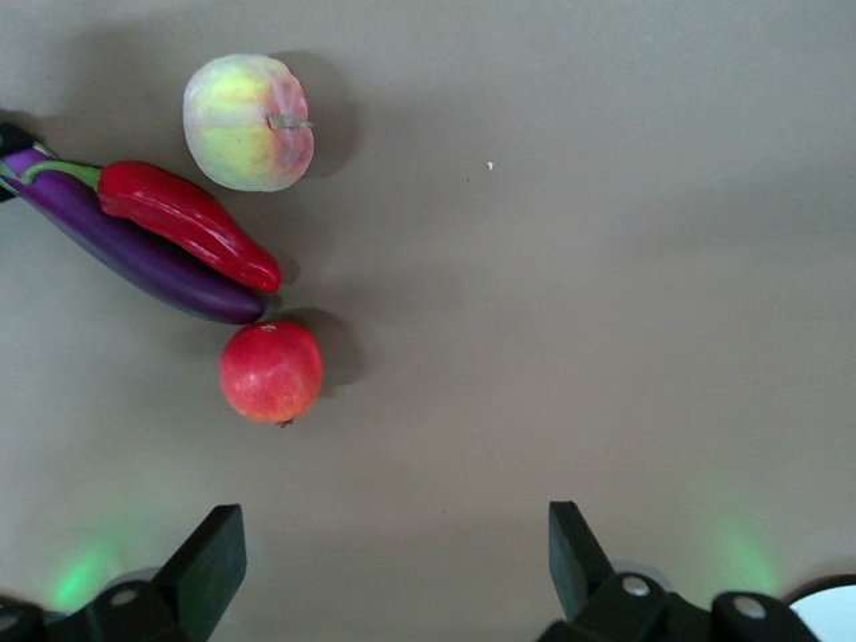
Q1. Which side of the eggplant is the pomegranate not on, right or left?
A: left B: right
A1. A

Q2. Seen through the back of a slide of this image, which side holds the peach, right or left?
A: left B: right
A2. B

Q3. Scanning the photo from top to bottom, do you reach the peach after the eggplant?
A: no B: yes
A3. A

Q4. Which would survive longer if the image were gradually cropped from the right: the pomegranate or the eggplant?
A: the pomegranate B: the eggplant
A4. B

Q5. With y measured upward from the image's bottom edge, which of the pomegranate or the chili pepper near (187, 221) comes first when sorting by y ascending?
A: the chili pepper B: the pomegranate
A5. B

Q6. Nudging the peach so it sits further from the image's vertical centre line means moving it which way, left or right?
A: right B: left
A6. B

